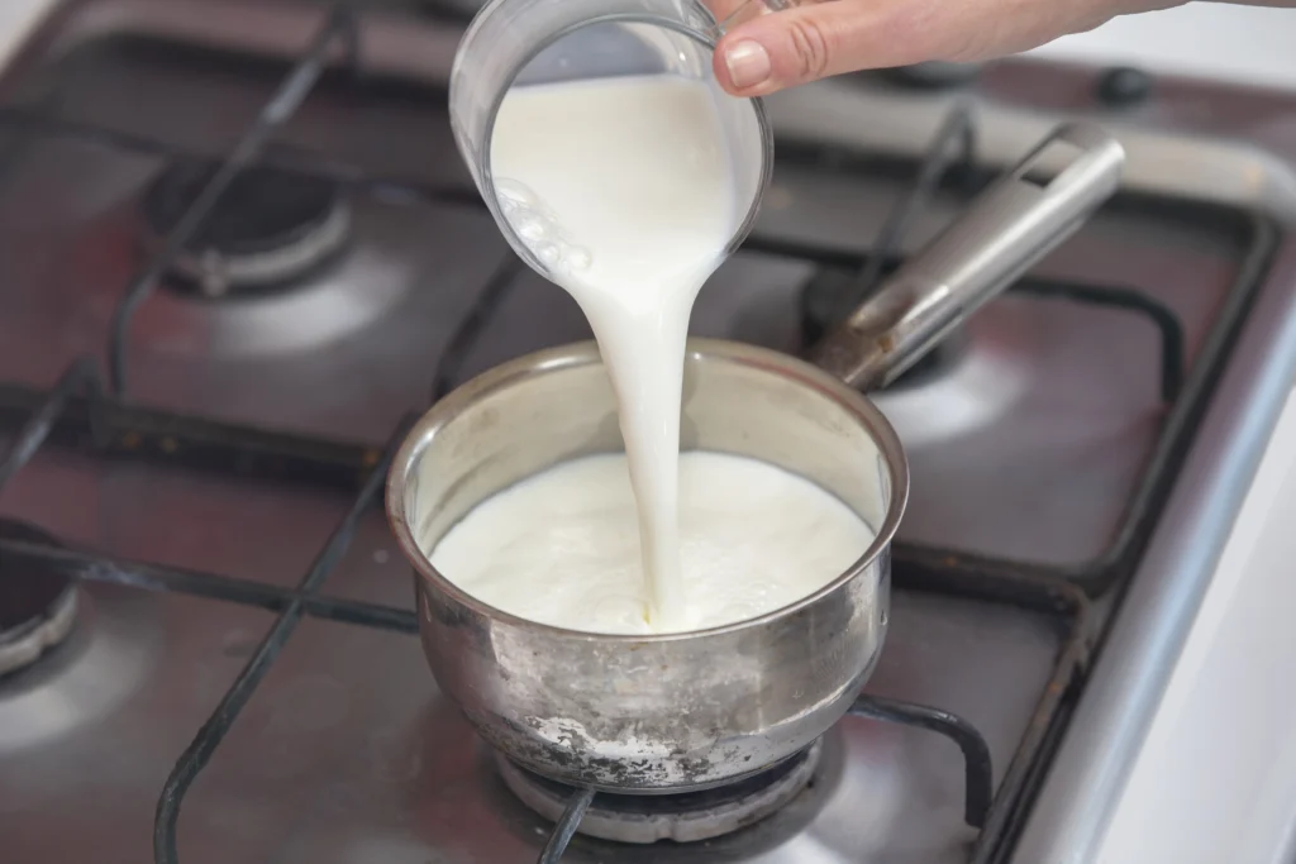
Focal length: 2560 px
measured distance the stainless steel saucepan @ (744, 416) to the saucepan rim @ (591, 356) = 0.05 m
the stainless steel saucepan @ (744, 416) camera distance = 0.82 m
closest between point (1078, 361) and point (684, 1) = Point (684, 1)
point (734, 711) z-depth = 0.69 m
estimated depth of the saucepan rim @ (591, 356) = 0.81 m
